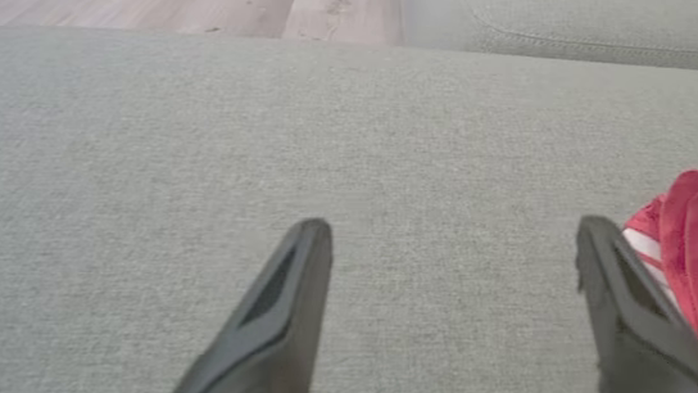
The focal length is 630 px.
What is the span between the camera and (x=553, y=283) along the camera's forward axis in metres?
0.25

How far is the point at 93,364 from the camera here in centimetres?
22.4

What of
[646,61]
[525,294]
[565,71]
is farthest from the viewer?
[646,61]

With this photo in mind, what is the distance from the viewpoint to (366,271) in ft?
0.84

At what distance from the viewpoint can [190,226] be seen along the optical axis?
0.28 metres

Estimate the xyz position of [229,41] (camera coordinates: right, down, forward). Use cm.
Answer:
(-8.4, -11.1, 46.4)

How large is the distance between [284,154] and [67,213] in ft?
0.32

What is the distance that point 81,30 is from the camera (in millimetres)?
478

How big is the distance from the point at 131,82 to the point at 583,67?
308 mm

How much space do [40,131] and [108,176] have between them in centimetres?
6.1

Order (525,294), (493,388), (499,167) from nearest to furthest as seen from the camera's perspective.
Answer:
(493,388)
(525,294)
(499,167)

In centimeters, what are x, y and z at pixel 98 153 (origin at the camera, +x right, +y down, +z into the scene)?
(-11.9, -2.1, 32.3)

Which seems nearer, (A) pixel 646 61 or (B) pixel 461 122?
(B) pixel 461 122

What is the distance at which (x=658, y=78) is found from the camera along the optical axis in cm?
43.7

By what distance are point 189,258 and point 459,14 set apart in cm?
52.5

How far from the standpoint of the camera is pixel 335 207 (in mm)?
288

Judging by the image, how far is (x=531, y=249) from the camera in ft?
0.87

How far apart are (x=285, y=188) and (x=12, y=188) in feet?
0.39

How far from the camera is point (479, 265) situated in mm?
258

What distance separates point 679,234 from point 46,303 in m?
0.23

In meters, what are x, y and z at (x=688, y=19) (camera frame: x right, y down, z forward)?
(0.372, -0.196, 0.637)

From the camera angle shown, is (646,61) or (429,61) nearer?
(429,61)

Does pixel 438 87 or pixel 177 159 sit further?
pixel 438 87
